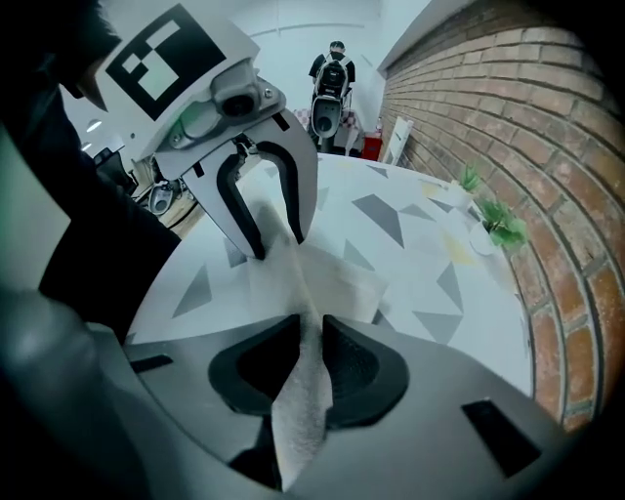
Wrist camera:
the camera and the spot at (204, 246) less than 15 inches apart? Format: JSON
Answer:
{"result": true}
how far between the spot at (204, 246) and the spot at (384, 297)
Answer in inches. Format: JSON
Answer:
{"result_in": 9.6}
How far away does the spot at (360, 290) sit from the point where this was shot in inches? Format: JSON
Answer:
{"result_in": 6.1}
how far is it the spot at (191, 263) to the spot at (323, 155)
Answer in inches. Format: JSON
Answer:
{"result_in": 16.0}
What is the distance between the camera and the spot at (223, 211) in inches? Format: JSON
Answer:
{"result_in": 4.1}
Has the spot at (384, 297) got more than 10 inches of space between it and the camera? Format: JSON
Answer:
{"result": false}
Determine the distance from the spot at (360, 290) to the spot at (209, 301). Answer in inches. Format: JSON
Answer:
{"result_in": 6.7}
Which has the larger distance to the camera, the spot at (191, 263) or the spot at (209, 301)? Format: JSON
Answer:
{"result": "spot at (191, 263)"}
